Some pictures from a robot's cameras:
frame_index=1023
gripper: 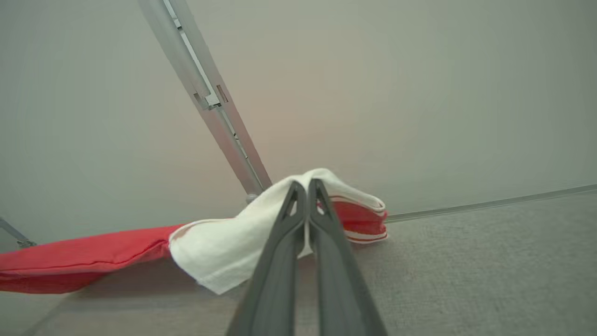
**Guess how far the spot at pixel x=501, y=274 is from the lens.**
around 19 centimeters

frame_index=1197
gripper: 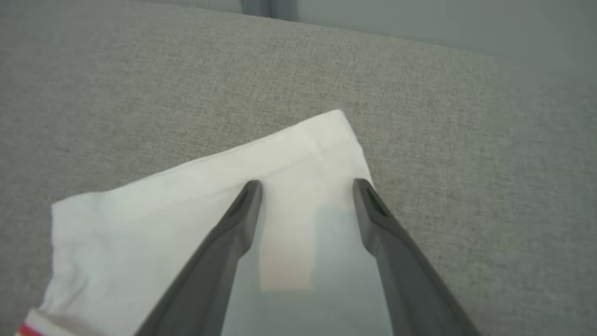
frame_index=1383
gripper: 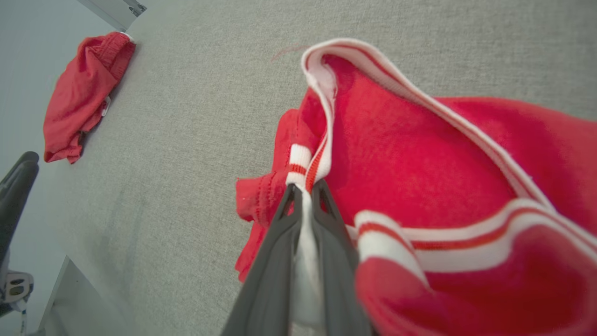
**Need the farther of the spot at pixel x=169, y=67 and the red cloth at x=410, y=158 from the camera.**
the spot at pixel x=169, y=67

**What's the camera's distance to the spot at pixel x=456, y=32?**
around 14 centimeters

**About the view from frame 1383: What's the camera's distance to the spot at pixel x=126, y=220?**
around 24 centimeters

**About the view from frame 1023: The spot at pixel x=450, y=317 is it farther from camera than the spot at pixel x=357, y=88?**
no

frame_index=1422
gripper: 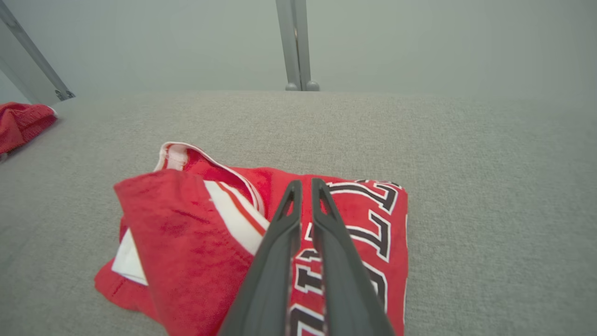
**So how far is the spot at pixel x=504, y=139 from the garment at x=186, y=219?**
around 33 centimeters

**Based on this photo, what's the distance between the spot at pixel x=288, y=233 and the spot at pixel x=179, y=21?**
around 79 centimeters

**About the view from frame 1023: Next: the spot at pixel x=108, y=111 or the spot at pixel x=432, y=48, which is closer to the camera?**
the spot at pixel x=432, y=48

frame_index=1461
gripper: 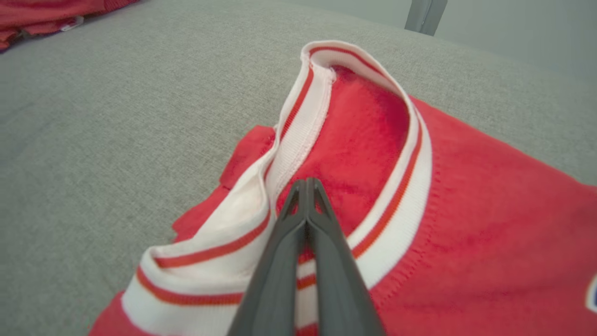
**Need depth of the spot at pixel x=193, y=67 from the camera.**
around 19 centimeters

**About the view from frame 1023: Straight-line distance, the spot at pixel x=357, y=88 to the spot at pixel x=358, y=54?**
around 6 centimeters

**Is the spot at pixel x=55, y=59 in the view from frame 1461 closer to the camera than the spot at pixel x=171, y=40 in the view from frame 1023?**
yes

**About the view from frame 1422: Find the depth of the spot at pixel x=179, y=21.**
around 64 centimeters

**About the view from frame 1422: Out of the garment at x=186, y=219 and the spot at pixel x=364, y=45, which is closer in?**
the garment at x=186, y=219

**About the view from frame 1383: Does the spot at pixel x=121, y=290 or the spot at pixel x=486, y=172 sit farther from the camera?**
the spot at pixel x=121, y=290

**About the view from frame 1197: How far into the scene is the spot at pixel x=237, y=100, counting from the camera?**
around 13 centimeters

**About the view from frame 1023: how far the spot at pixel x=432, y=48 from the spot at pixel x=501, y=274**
around 33 centimeters

